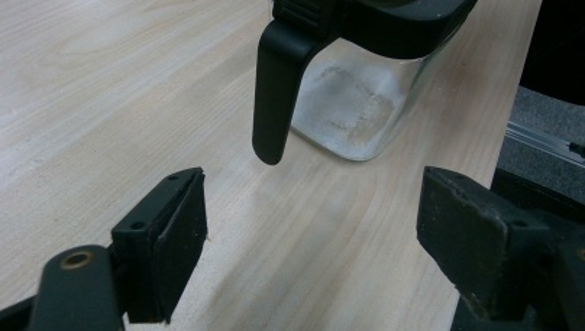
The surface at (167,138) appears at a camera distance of 0.167 meters.
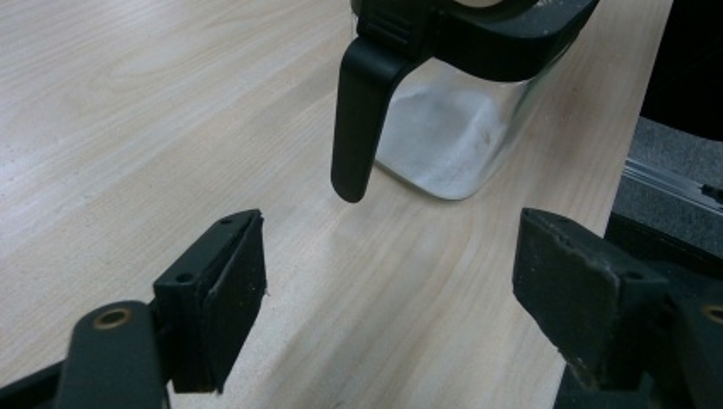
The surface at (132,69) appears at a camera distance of 0.213 meters.
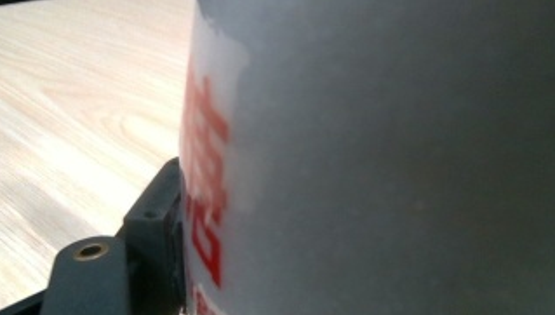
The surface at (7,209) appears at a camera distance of 0.210 meters.
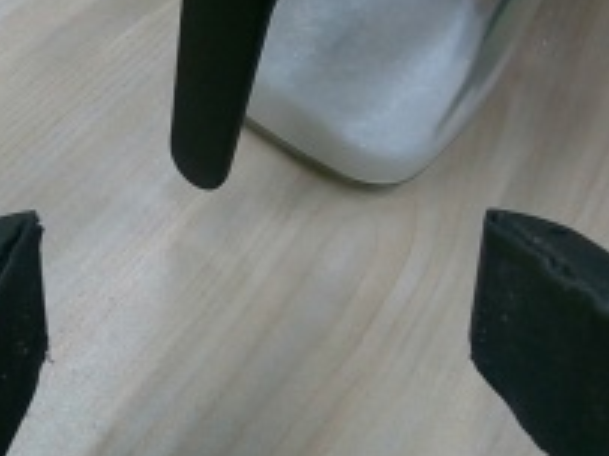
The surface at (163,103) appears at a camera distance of 0.185 meters.
